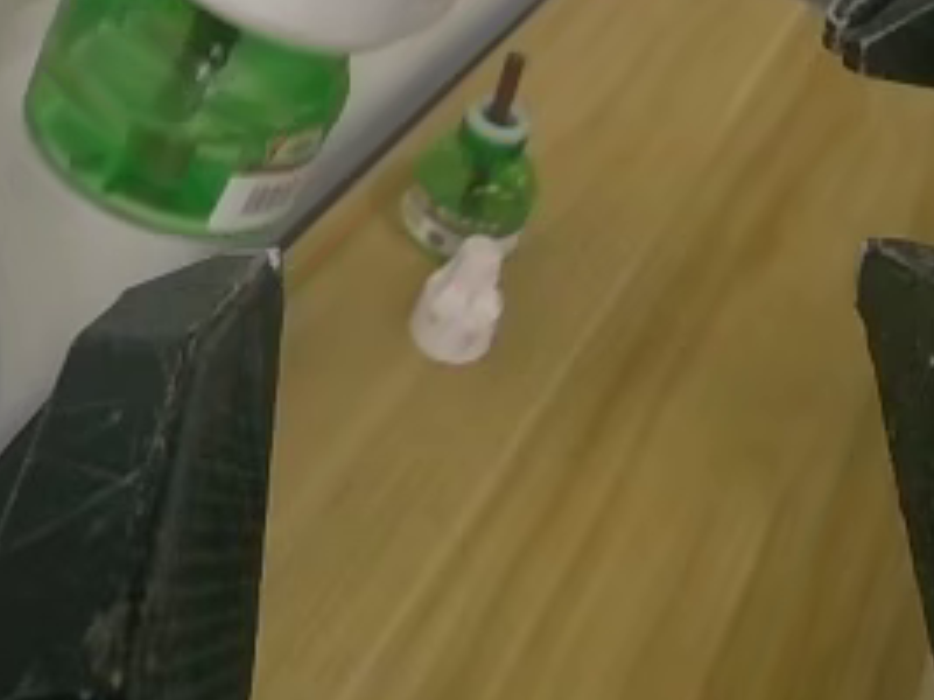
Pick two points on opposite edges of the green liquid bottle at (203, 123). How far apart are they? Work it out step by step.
True size: about 4.0 cm
Edge pixels: (42, 44), (306, 174)
Apparent size = sqrt((306 - 42)^2 + (174 - 44)^2) = 294 px
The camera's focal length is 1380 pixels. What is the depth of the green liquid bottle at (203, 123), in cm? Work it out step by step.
Depth = focal length * true size / apparent size = 1380 * 4.0 / 294 = 18.8 cm
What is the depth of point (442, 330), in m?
0.427
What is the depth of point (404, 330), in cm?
43.7
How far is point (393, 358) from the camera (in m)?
0.428
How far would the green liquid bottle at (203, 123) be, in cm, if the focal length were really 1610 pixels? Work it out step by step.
Depth = focal length * true size / apparent size = 1610 * 4.0 / 294 = 21.9 cm
